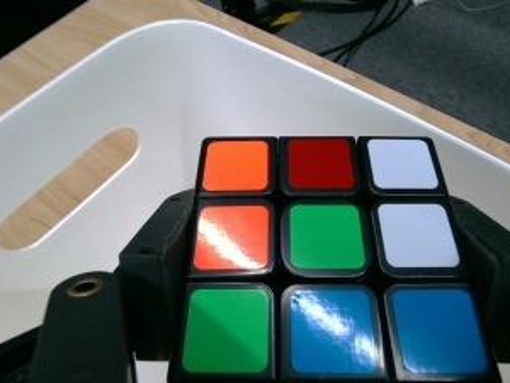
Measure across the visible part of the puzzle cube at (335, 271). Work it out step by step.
True size: about 6.0 cm
Opposite edges: (186, 271), (470, 271)
Size in the image = 470 - 186 = 284 px
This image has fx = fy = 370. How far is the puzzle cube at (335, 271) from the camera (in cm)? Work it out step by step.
Depth = focal length * true size / size in the image = 370 * 6.0 / 284 = 7.8 cm
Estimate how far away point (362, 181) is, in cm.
9.3
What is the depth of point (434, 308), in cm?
7.3
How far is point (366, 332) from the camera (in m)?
0.070
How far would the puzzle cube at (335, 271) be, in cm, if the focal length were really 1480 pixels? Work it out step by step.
Depth = focal length * true size / size in the image = 1480 * 6.0 / 284 = 31.3 cm
